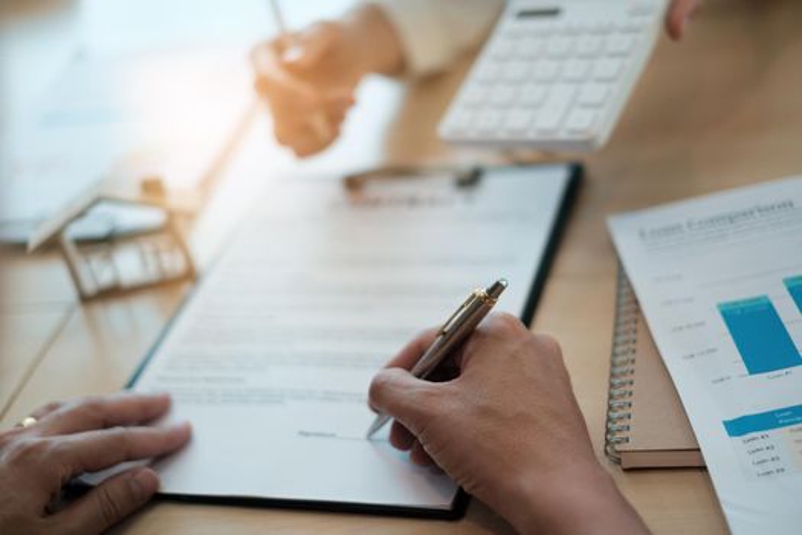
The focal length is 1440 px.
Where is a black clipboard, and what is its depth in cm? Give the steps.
Location: (524, 318)
Endpoints: (181, 502), (579, 181)
Span in pixels = sqrt((579 - 181)**2 + (502 - 181)**2) = 511 px
True span ~ 33.3 cm
Depth = focal length * true span / span in pixels = 1440 * 33.3 / 511 = 93.8 cm
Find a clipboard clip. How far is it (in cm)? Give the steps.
Location: (414, 173)
Endpoints: (342, 178), (483, 171)
Span in pixels = sqrt((483 - 342)**2 + (178 - 171)**2) = 141 px
True span ~ 10.0 cm
Depth = focal length * true span / span in pixels = 1440 * 10.0 / 141 = 102.1 cm
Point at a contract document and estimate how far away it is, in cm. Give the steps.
Location: (338, 330)
Endpoints: (164, 492), (567, 165)
Span in pixels = sqrt((567 - 164)**2 + (492 - 165)**2) = 519 px
True span ~ 32.9 cm
Depth = focal length * true span / span in pixels = 1440 * 32.9 / 519 = 91.3 cm
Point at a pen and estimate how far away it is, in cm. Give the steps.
Location: (451, 337)
Endpoints: (367, 436), (501, 278)
Span in pixels = sqrt((501 - 367)**2 + (436 - 278)**2) = 207 px
True span ~ 11.4 cm
Depth = focal length * true span / span in pixels = 1440 * 11.4 / 207 = 79.3 cm
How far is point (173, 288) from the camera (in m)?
0.989
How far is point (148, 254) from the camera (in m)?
1.009
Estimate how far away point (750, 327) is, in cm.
79.4
